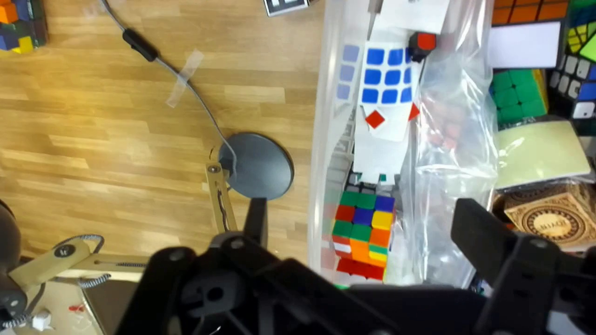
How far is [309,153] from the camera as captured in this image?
23.41 inches

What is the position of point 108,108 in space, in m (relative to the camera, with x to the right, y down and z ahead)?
(-0.368, -0.119, 0.665)

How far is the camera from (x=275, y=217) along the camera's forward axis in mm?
697

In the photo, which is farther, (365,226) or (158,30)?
(158,30)

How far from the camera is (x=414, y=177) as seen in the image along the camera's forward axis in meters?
0.37

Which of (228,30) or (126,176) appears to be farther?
(126,176)

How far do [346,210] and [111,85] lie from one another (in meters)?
0.52

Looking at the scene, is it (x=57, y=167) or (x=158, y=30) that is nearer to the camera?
(x=158, y=30)

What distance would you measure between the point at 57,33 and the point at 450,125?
0.66m

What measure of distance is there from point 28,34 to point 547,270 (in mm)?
772

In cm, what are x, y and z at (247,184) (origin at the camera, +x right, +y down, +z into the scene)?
(-9.8, 2.8, 66.1)

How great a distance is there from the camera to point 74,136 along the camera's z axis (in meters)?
0.73

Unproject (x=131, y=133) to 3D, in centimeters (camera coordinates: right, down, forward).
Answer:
(-33.3, -7.1, 68.4)

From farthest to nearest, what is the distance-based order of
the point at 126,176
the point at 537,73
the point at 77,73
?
the point at 126,176, the point at 77,73, the point at 537,73

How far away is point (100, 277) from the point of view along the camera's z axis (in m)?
0.41

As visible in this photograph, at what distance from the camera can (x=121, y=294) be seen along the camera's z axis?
1.04 meters

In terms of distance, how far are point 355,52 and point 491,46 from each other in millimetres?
127

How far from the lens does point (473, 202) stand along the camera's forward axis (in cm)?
14.8

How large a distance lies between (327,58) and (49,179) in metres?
0.89

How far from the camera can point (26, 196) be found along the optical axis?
2.978 feet

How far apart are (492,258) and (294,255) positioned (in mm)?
639

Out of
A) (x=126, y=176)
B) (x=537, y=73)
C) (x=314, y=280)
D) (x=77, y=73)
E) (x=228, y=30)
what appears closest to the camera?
(x=314, y=280)

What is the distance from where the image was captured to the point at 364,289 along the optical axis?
0.09 m
